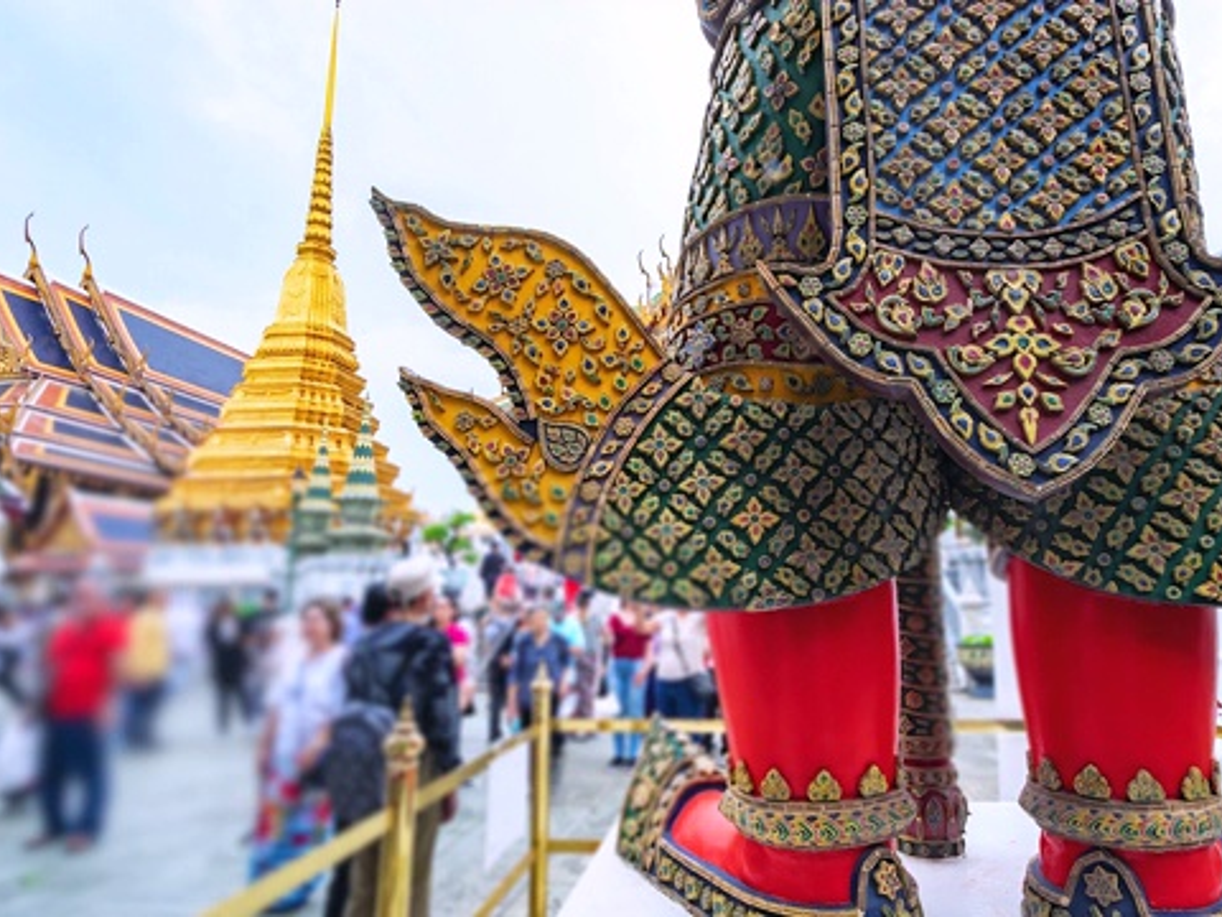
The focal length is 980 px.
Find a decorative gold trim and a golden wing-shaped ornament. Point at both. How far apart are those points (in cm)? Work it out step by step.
Decorative gold trim: pixel (1129, 821), depth ≈ 226.8 cm
Golden wing-shaped ornament: pixel (530, 357), depth ≈ 211.9 cm
Difference in the image plane ≈ 171.4 cm
Depth difference = 226.8 - 211.9 = 14.9 cm
Distance = sqrt(difference in the image plane^2 + depth difference^2) = sqrt(171.4^2 + 14.9^2) = 172.0 cm
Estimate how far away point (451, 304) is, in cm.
208.9
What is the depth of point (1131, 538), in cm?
214.5
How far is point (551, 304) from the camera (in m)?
2.154
